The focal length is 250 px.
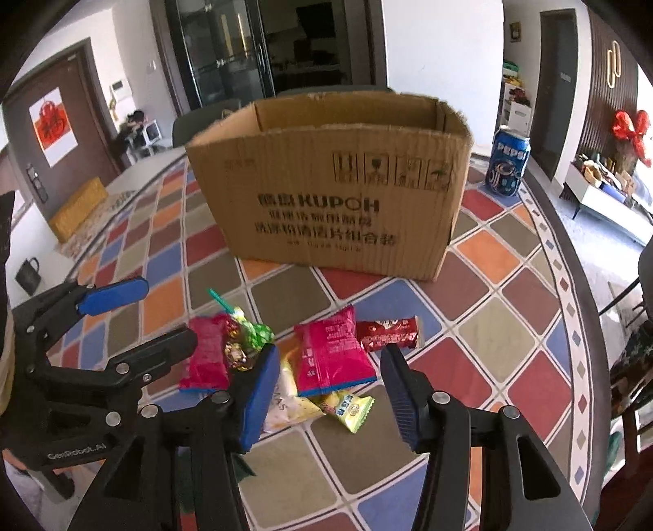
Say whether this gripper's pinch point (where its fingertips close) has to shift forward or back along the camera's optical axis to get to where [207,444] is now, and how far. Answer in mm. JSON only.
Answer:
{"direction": "back", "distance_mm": 77}

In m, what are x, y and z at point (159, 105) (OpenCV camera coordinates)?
(-1.365, -1.407, 1.294)

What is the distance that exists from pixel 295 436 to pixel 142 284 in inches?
6.39

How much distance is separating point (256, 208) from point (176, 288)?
0.158 metres

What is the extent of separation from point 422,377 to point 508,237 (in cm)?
28.6

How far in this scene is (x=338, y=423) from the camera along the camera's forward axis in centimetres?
16.9

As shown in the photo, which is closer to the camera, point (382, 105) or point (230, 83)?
point (382, 105)

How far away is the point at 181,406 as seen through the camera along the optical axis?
0.182 meters

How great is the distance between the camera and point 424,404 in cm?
7.2

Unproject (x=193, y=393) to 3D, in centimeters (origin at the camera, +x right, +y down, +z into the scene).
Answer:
(-12.5, 10.2, 19.0)

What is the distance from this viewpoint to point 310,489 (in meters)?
0.137

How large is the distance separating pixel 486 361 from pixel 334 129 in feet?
0.712

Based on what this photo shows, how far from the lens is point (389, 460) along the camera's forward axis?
146mm

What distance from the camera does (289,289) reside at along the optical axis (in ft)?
0.833

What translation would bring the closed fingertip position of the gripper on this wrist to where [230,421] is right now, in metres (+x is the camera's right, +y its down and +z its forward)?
(-0.033, 0.008, -0.062)

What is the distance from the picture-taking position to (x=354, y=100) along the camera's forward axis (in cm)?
23.0

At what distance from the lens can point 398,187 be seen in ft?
0.531

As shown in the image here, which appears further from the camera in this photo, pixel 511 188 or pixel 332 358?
pixel 511 188

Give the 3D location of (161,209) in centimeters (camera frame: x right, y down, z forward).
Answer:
(-34.5, -14.8, 41.8)

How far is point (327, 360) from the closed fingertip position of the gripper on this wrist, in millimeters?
48

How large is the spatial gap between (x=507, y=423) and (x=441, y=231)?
156 millimetres

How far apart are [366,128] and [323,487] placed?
9.62 inches

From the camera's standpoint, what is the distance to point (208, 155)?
0.173 metres

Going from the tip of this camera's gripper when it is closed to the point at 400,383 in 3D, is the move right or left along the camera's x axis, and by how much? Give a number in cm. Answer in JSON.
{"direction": "right", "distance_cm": 2.5}

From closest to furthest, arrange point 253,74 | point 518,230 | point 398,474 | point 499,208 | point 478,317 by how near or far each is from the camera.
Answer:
point 398,474 < point 478,317 < point 518,230 < point 499,208 < point 253,74

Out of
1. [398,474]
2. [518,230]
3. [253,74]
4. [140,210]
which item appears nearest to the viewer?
[398,474]
